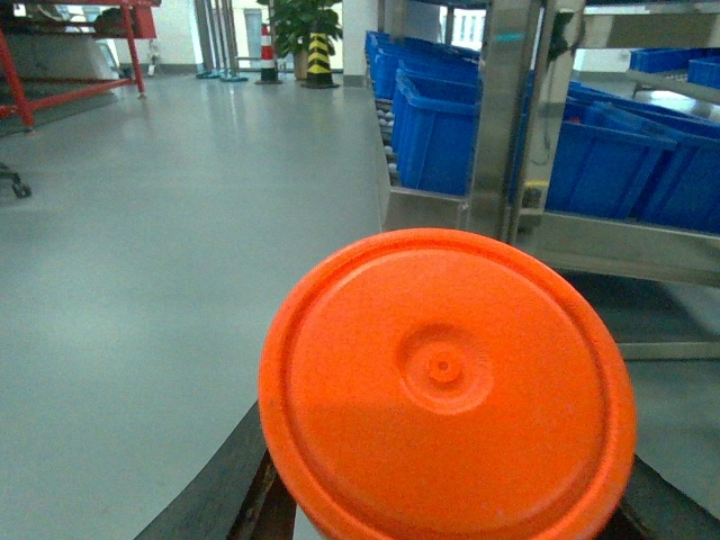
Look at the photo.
For this image, determine the depth of the capacitor @ (443, 381). A rough figure will do.
Answer:
About 64 millimeters.
At what distance from the camera does the spot at (272, 462) appear? A rough figure will do.
Answer:
About 68 millimeters.
Along the viewing direction, how far away is the spot at (438, 215)? A rough figure will do.
Answer:
About 800 millimeters.
Depth reading at the spot at (514, 368)? A rough figure will do.
Answer:
About 64 millimeters.
Which is closer: the spot at (360, 267), the spot at (586, 180)?
Answer:
The spot at (360, 267).
Report the point-to-point distance between the capacitor @ (443, 381) and the spot at (384, 111). A rough figure will do.
Answer:
About 1478 millimeters.
how far away is the spot at (384, 111) from the camera in this shot
A rough figure will do.
Answer:
About 1437 millimeters.
